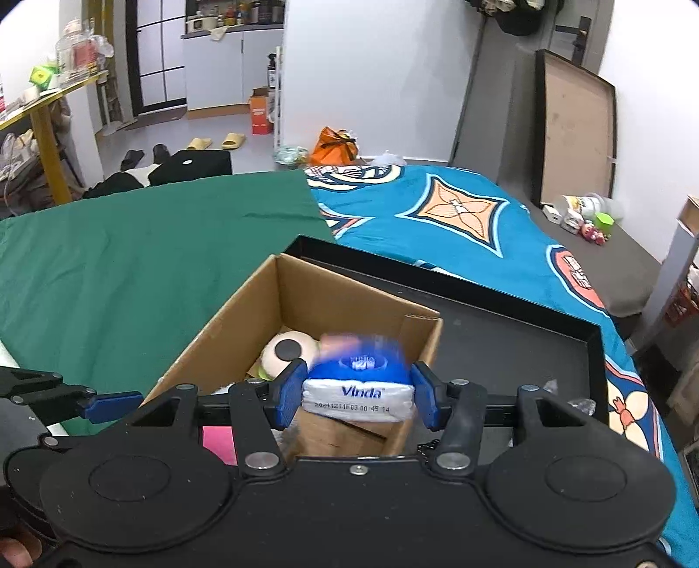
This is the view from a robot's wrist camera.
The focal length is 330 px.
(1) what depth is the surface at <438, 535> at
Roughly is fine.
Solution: approximately 4 cm
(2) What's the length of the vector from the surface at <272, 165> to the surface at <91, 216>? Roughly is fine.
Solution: approximately 124 cm
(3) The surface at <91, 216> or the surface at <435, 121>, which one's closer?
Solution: the surface at <91, 216>
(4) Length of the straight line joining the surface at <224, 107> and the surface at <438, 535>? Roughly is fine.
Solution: approximately 293 cm
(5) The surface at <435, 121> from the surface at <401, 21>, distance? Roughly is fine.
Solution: approximately 58 cm
